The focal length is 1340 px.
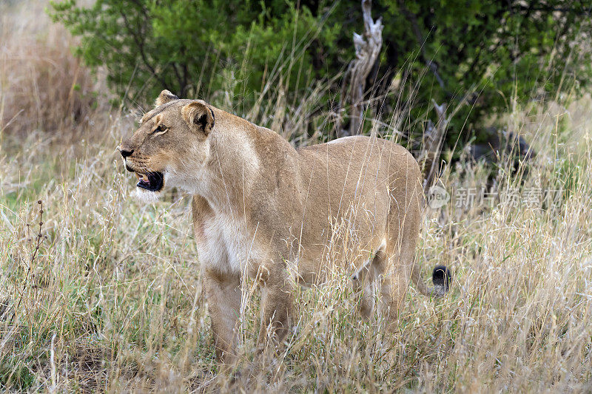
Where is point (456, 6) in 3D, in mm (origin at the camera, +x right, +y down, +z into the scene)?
(1609, -1917, 13453)

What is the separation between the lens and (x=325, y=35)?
522 inches

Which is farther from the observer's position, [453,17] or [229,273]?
[453,17]

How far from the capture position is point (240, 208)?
276 inches

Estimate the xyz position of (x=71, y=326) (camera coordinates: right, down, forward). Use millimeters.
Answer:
(-1299, 749, 7750)

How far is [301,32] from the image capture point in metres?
13.5

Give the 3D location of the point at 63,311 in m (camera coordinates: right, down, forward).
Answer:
(-1.34, 0.66, 7.70)

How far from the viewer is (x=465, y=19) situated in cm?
1337

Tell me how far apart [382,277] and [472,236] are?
2.48 m

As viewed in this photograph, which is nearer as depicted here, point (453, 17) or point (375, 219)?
point (375, 219)

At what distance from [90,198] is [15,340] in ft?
5.73

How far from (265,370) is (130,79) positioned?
28.0 feet

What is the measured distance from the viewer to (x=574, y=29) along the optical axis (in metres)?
14.5

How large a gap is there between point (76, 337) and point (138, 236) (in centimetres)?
244

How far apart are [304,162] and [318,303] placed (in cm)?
107

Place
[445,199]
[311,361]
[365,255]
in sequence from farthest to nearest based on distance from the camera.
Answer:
[445,199]
[365,255]
[311,361]

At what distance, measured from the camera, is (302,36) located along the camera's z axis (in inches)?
533

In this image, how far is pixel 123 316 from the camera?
816 cm

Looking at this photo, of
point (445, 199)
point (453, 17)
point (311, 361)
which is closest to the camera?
point (311, 361)

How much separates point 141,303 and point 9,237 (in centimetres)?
114

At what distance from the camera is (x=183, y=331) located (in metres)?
8.08

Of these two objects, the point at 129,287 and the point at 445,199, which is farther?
the point at 445,199

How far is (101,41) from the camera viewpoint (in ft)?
49.3
